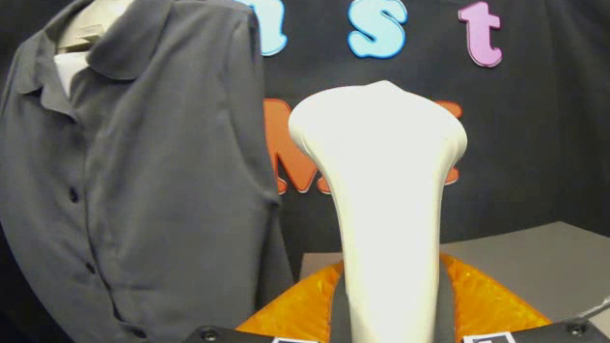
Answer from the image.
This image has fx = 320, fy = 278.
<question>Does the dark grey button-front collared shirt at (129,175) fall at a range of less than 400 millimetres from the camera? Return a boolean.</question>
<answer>true</answer>
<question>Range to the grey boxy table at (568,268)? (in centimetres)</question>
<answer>I'd say 34.9 centimetres.</answer>
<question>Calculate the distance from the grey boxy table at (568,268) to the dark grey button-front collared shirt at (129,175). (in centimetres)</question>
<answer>Close to 61.2 centimetres.</answer>
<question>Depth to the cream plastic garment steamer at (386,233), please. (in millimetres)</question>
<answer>Around 113 millimetres.</answer>
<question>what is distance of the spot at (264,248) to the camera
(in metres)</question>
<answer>Close to 0.317 metres.</answer>
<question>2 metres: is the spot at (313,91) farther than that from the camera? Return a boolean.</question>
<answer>false</answer>
